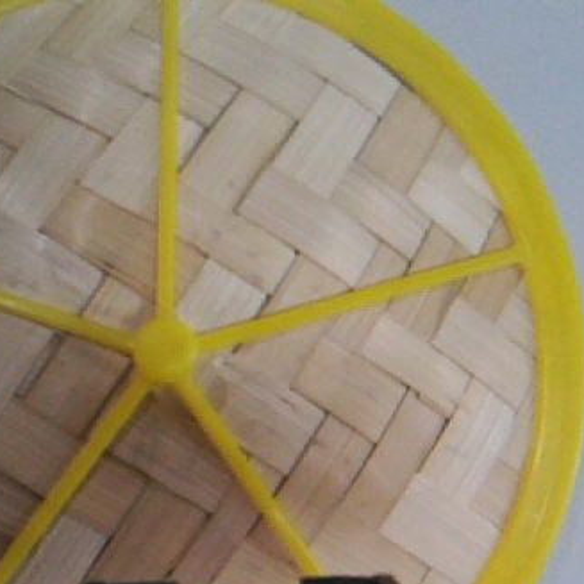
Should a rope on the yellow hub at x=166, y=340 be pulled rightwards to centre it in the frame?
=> yes
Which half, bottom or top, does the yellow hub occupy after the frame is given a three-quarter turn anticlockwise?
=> top
